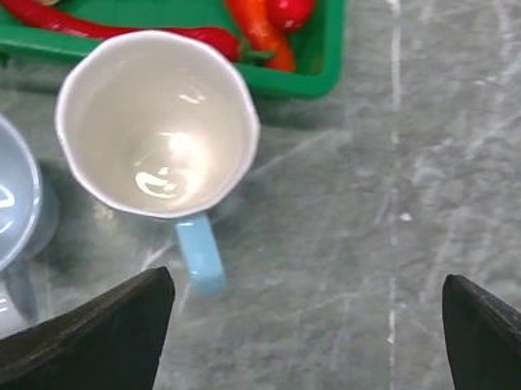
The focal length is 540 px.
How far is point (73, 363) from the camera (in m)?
0.10
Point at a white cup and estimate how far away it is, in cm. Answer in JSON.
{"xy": [155, 112], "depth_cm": 28.6}
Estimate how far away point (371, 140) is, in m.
0.38
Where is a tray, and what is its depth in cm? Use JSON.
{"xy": [185, 0], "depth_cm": 34.8}
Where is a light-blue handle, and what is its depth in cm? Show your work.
Location: (195, 235)
Endpoints: (189, 218), (212, 292)
Size in the image = √((212 - 189)² + (292 - 218)²) = 77 px
Physical size ≈ 3.6 cm
Depth = focal length · physical size / size in the image = 540 · 3.6 / 77 = 25.2 cm
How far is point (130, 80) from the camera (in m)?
0.23
